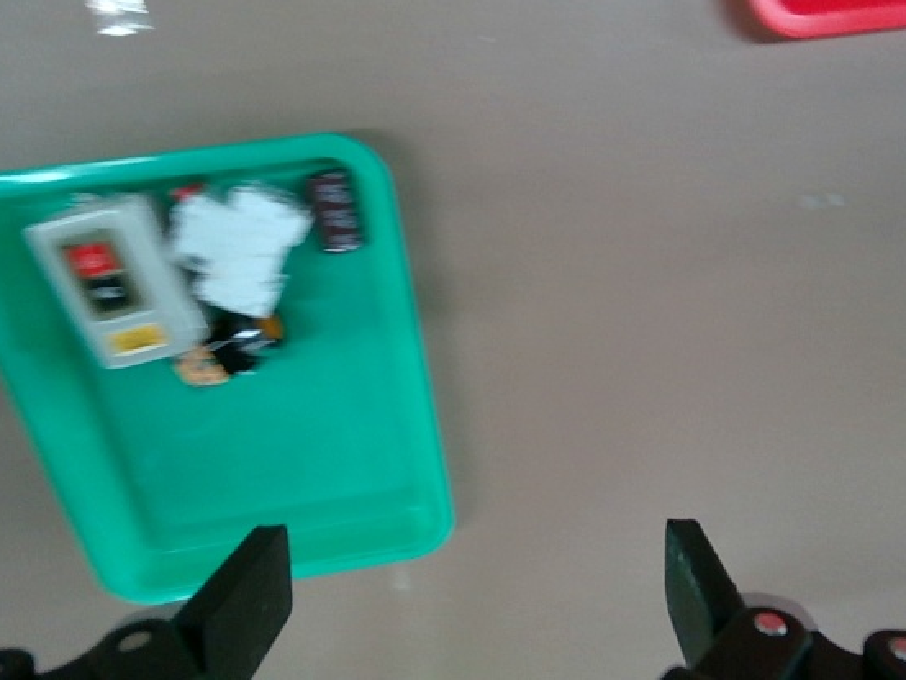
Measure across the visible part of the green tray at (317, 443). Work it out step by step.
True size ≈ 26.6 cm
Opposite edges: (16, 398), (418, 329)
Apparent size = √((418 − 16)² + (398 − 329)²) = 408 px
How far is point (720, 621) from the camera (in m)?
0.111
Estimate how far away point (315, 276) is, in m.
0.436
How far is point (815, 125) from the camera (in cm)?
44.6
